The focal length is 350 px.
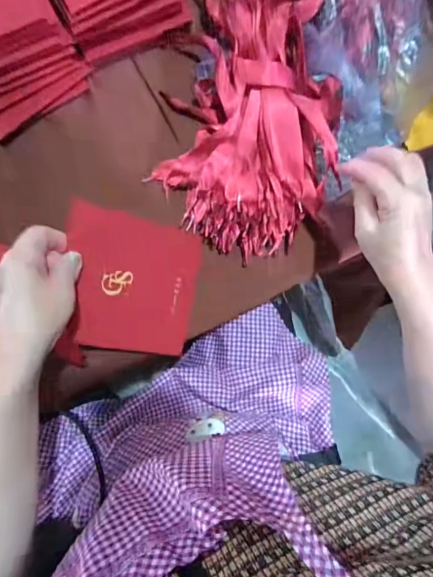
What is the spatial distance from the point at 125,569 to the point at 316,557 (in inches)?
4.74

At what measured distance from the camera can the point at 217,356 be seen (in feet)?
1.542

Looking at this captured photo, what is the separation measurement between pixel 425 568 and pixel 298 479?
3.80 inches

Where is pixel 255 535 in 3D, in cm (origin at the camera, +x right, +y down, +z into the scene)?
(2.5, 16.2, 21.2)

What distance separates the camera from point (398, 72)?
17.56 inches

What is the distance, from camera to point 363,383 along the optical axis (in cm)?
88.2

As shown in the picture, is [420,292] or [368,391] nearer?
[420,292]

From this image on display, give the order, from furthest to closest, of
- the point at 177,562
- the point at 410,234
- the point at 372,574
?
the point at 410,234, the point at 177,562, the point at 372,574

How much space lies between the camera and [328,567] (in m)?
0.168

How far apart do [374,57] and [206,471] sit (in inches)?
18.52

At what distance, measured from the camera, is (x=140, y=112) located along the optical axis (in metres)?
0.470

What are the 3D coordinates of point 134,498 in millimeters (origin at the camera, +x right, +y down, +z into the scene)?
(-67, 171, 270)

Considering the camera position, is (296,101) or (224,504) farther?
(296,101)

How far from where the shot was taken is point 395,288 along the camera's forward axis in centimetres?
34.0

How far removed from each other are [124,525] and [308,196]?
1.237 feet

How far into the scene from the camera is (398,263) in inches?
13.02

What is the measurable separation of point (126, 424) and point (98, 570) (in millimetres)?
225

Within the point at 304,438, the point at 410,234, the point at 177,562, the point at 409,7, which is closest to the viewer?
the point at 177,562

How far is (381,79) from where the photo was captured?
42.6 cm

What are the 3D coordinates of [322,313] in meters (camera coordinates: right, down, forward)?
(0.275, 0.070, 0.905)

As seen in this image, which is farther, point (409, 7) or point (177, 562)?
point (409, 7)

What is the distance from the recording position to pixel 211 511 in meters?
0.207

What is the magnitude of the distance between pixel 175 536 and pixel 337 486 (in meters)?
0.122
